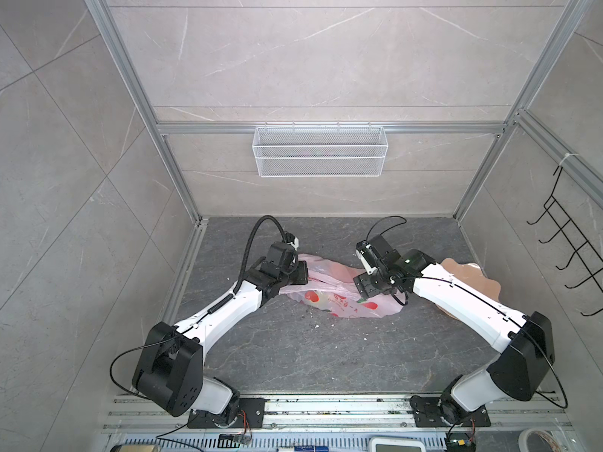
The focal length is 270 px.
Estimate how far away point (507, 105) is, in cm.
90.3
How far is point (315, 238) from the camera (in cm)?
115.7
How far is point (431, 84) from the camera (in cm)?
84.5
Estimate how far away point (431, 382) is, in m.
0.808
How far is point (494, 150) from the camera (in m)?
0.994
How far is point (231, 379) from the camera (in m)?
0.806
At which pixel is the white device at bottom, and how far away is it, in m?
(376, 444), 0.667 m
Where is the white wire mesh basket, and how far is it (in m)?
(338, 144), 0.938 m
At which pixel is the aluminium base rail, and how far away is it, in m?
(285, 415), 0.758 m
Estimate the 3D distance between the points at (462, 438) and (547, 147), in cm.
82.7
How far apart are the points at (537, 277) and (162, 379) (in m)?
1.021
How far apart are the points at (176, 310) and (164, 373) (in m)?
0.565
